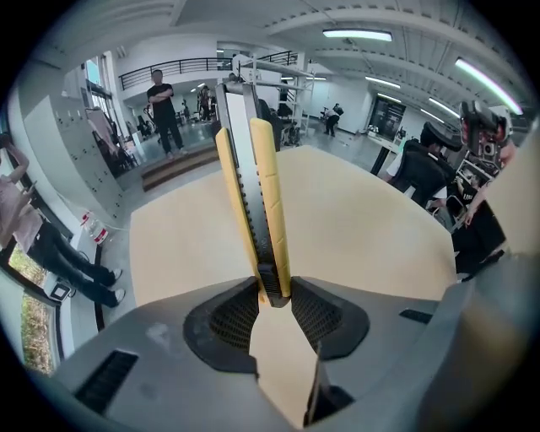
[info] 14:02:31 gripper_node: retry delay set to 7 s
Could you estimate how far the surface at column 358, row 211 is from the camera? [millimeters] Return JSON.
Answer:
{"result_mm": 389}
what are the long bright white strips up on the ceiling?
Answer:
ceiling lights
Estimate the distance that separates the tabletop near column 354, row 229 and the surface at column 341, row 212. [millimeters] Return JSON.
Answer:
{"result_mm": 70}
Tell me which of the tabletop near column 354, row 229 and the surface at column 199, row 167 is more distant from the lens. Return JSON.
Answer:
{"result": "surface at column 199, row 167"}
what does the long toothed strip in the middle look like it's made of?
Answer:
it looks like metal.
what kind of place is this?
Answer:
a big indoor workspace or lab
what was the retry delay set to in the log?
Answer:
7 s
